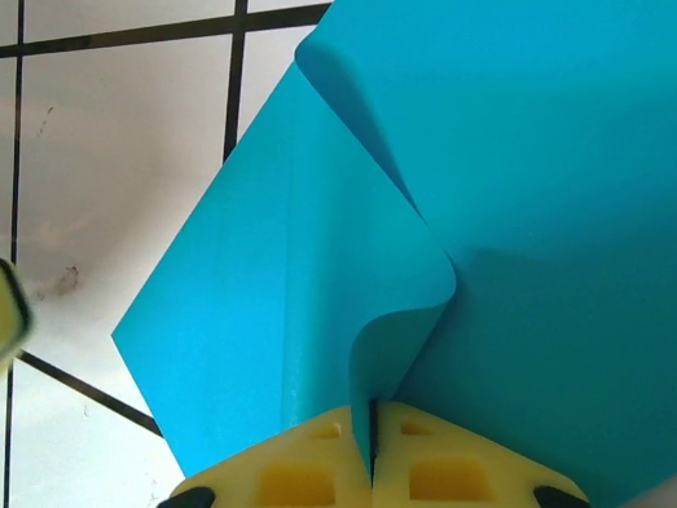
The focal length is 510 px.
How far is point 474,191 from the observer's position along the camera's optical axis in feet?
0.268

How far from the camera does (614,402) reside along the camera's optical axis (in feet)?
0.233

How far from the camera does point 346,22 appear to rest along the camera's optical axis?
3.73 inches

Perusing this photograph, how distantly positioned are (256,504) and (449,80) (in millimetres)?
70

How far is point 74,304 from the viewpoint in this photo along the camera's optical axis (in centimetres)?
15.5

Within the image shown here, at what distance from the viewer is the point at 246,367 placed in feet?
0.373

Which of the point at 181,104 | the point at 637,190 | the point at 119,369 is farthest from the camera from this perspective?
the point at 119,369

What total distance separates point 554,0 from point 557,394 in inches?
2.30

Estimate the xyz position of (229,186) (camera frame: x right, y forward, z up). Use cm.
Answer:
(-2.4, 11.5, 1.5)

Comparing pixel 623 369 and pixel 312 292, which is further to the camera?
pixel 312 292

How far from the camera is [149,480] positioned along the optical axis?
0.139m

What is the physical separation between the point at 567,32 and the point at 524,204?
0.084 ft

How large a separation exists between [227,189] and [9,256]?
0.355 feet

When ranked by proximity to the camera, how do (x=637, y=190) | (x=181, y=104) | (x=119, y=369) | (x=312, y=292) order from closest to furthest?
(x=637, y=190)
(x=312, y=292)
(x=181, y=104)
(x=119, y=369)

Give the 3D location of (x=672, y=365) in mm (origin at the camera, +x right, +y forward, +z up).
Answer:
(45, 67, -15)

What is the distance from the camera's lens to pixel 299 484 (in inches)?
2.88

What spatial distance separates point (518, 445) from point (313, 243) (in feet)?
0.166

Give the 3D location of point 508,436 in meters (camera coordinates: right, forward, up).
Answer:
(0.027, 0.079, -0.029)

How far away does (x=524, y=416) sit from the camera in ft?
0.255

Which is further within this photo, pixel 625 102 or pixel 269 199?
pixel 269 199

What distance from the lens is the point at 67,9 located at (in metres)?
0.150

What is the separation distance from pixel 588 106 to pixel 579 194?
0.041 feet

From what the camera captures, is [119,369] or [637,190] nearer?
[637,190]
